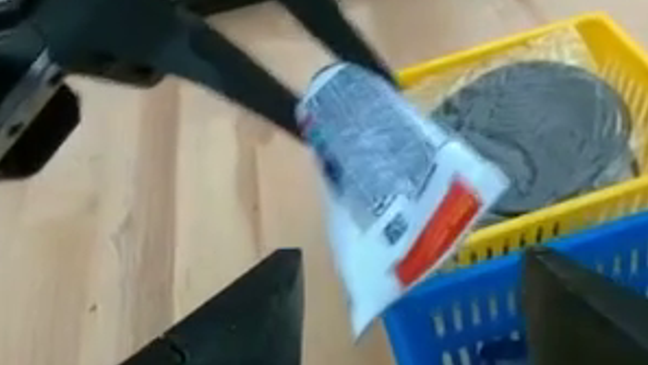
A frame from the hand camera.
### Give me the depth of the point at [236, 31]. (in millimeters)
It's about 510 mm away.

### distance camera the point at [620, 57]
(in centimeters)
Roughly 32.7 cm from the viewpoint.

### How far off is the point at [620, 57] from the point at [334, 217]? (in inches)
9.5 in or so.

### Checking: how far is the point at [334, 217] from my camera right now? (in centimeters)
Roughly 13.8 cm.

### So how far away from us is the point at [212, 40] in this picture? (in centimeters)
The camera is 18.4 cm from the point at [212, 40].

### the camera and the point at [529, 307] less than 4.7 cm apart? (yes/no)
No.

